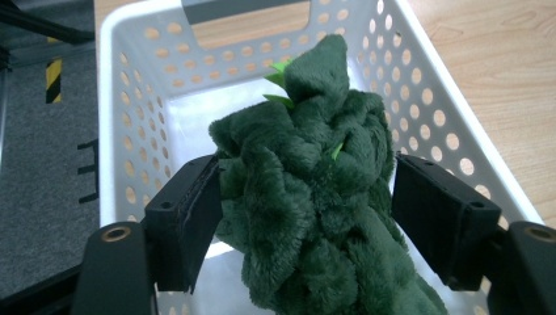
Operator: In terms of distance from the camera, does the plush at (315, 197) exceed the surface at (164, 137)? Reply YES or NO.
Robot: NO
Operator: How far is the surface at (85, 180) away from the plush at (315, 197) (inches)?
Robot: 37.6 in
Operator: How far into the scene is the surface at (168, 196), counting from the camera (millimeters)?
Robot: 73 mm
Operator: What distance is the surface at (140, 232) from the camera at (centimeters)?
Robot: 6.4 cm
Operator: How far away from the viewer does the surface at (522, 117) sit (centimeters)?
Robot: 21.4 cm
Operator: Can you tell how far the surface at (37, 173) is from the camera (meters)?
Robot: 0.863 m
